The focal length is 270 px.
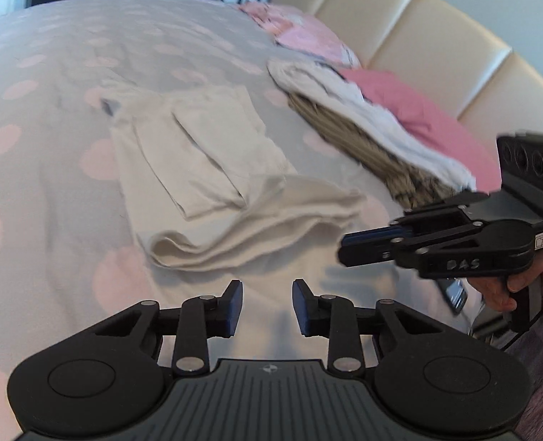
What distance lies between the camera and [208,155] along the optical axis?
1.060 feet

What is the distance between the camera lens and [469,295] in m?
0.380

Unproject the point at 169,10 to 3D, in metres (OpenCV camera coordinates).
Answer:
(-0.395, -0.814, 0.745)

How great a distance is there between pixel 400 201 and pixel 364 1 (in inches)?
44.28

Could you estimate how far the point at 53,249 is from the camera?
0.179 meters

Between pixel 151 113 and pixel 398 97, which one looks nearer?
pixel 151 113

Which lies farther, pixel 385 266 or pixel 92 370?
pixel 385 266

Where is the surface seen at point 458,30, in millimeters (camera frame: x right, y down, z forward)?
(718, -730, 636)

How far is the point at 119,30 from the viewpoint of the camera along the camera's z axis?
0.506 meters

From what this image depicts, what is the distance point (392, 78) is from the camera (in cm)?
74.9

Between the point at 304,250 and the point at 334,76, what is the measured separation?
19.18 inches

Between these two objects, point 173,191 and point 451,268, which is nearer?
point 451,268

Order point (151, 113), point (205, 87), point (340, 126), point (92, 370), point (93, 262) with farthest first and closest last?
point (340, 126) → point (205, 87) → point (151, 113) → point (93, 262) → point (92, 370)

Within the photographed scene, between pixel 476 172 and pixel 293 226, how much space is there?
0.637 meters

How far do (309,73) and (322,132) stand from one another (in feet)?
0.575

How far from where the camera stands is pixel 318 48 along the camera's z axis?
889mm

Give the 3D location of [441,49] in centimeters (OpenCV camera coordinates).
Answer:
(66.4, -66.9, 73.0)

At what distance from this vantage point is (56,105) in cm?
27.3

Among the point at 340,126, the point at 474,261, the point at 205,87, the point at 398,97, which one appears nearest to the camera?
the point at 474,261

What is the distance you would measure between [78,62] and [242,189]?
1.460 feet

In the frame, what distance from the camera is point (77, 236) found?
0.646 ft

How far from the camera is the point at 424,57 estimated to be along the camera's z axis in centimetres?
79.7

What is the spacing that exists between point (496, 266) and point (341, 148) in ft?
1.229
